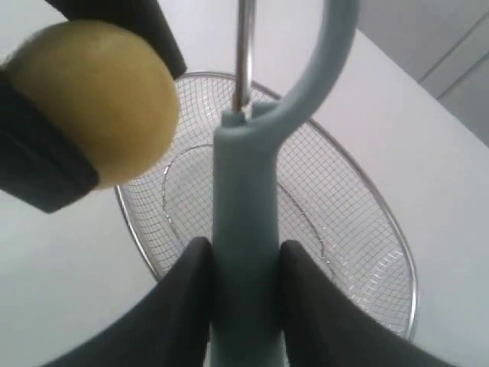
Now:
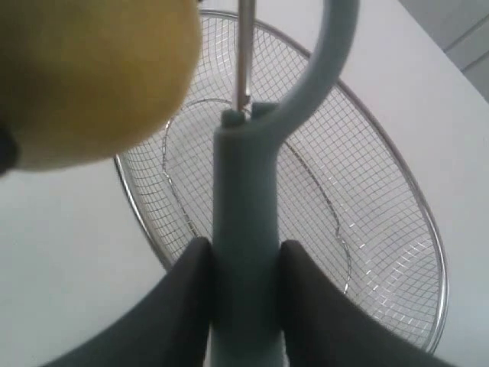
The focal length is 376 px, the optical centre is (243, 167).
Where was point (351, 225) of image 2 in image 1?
[334, 245]
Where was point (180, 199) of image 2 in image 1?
[179, 234]
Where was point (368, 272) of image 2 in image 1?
[352, 287]
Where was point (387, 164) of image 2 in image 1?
[359, 187]
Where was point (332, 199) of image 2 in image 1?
[316, 223]
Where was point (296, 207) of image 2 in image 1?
[283, 233]
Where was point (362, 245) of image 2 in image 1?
[345, 263]
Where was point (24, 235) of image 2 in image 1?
[48, 275]
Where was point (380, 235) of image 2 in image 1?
[359, 253]
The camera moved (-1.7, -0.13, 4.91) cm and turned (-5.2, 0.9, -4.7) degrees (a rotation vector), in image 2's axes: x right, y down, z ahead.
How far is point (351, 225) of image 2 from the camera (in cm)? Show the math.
In image 1: (334, 245)
Lens distortion: small
Corrected for the turn = (334, 245) rotated by (5.2, -0.9, 4.7) degrees = (321, 217)
Disparity in x = 321 − 351 = -30 px
Pixels from centre = 321 − 243 = 78 px
Depth = (focal length × move right − pixels from centre × move ahead) ÷ disparity = (376 × (-1.7) − 78 × 4.91) ÷ (-30) = (-639.2 − 382.98) ÷ (-30) = -1022.18 ÷ (-30) = 34.1 cm
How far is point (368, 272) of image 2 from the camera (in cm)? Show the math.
In image 1: (352, 287)
Lens distortion: small
Corrected for the turn = (352, 287) rotated by (5.2, -0.9, 4.7) degrees = (334, 258)
Disparity in x = 334 − 368 = -34 px
Pixels from centre = 334 − 243 = 91 px
Depth = (focal length × move right − pixels from centre × move ahead) ÷ disparity = (376 × (-1.7) − 91 × 4.91) ÷ (-34) = (-639.2 − 446.81) ÷ (-34) = -1086.01 ÷ (-34) = 31.9 cm
